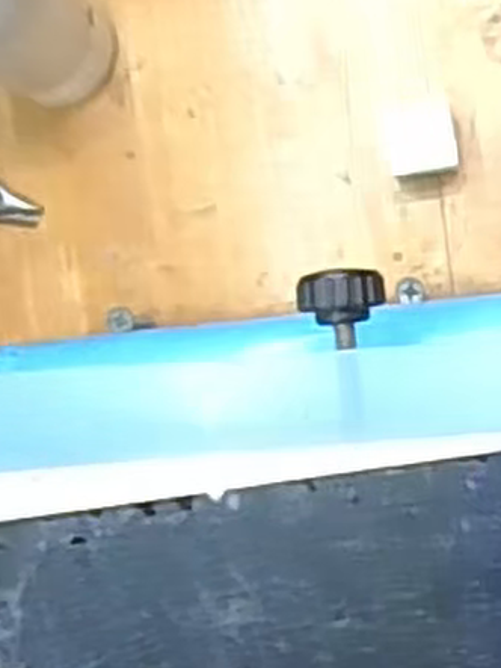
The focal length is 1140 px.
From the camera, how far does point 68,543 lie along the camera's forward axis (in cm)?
23.7

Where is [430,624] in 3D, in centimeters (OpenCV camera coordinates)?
(3.5, 5.7, 21.8)

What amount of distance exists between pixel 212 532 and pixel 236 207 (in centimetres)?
15.8

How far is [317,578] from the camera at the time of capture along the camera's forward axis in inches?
8.76

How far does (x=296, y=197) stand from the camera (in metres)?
0.358

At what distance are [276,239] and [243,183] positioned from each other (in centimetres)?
2.0

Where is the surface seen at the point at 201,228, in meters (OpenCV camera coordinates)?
(-0.015, -0.032, 0.368)

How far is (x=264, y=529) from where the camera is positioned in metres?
0.226

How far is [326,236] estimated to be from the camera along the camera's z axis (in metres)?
0.355

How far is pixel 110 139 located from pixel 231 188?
4.0 cm

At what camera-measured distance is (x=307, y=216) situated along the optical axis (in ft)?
1.171

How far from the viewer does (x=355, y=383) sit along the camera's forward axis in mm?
279

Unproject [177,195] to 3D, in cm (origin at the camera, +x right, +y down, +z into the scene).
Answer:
(-2.2, -4.3, 36.8)

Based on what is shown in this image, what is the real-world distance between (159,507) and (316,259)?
0.472 ft

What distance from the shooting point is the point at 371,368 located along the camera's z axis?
0.279m

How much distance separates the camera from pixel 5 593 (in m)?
0.240

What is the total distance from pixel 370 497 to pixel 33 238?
0.630 feet

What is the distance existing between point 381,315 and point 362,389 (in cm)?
1.9
